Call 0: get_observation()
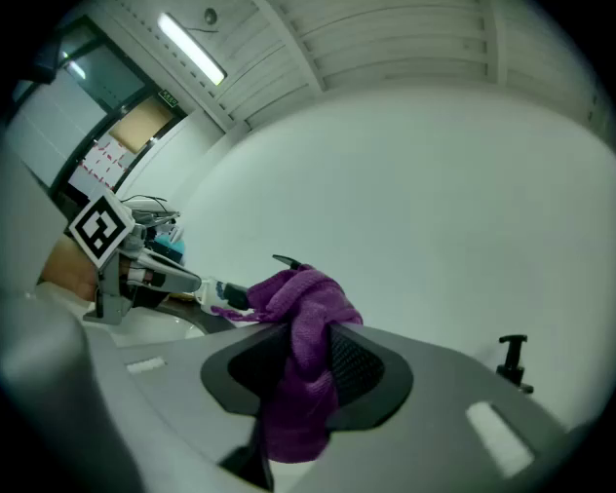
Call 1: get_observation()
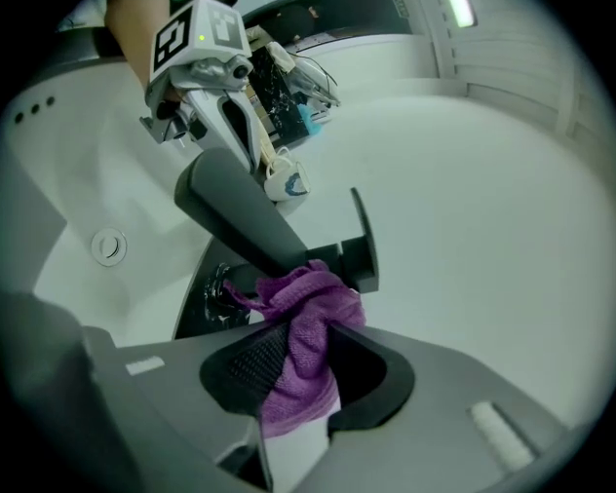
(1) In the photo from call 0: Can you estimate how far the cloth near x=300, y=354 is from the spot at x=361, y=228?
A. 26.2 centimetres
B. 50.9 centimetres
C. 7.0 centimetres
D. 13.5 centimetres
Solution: A
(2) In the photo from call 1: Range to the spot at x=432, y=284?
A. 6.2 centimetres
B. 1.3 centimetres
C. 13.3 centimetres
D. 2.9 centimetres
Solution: C
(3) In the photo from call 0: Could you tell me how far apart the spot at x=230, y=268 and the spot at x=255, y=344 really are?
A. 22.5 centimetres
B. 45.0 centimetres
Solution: B
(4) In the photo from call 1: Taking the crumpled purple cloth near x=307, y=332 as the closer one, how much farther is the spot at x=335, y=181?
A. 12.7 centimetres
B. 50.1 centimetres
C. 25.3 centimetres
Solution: C
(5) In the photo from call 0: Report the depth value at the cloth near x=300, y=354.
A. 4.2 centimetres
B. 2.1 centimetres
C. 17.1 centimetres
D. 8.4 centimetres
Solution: D
